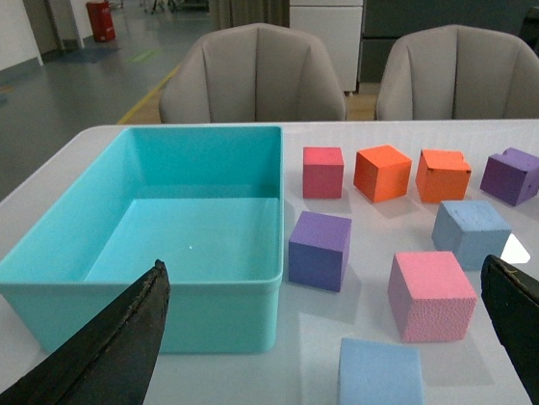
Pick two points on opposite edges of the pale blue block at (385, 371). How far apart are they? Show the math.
True size ~ 5.9 cm
Opposite edges: (339, 371), (421, 371)
Size in the image = 421 - 339 = 82 px
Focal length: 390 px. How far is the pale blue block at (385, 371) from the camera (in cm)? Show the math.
Distance from the camera = focal length * true size / size in the image = 390 * 5.9 / 82 = 28.1 cm
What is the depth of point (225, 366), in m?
0.346
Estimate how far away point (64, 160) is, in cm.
70.9
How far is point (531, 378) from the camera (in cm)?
8.3
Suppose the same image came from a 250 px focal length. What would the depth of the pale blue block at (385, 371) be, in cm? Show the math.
Distance from the camera = focal length * true size / size in the image = 250 * 5.9 / 82 = 18.0 cm
